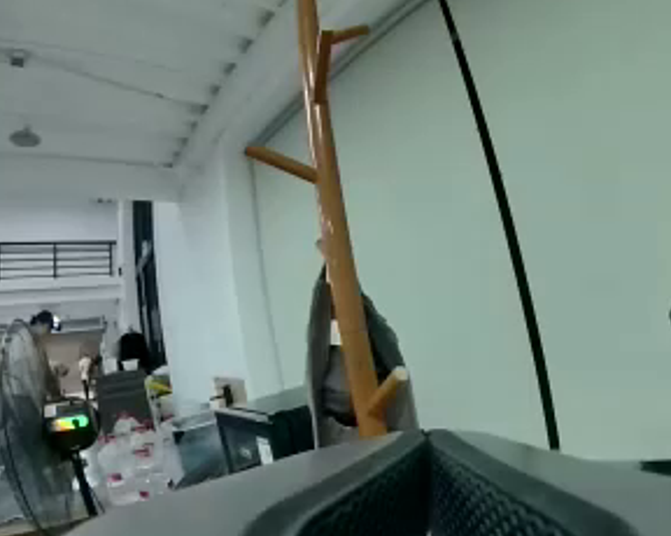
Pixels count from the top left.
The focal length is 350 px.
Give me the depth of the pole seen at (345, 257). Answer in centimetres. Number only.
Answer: 39.2
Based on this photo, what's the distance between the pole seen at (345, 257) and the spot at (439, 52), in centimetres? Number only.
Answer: 128.7
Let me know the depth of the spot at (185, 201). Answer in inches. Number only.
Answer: 124.6
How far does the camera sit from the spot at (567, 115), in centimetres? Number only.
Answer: 88.0
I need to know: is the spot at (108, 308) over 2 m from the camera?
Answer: yes
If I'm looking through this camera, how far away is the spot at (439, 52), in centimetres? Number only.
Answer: 125.4
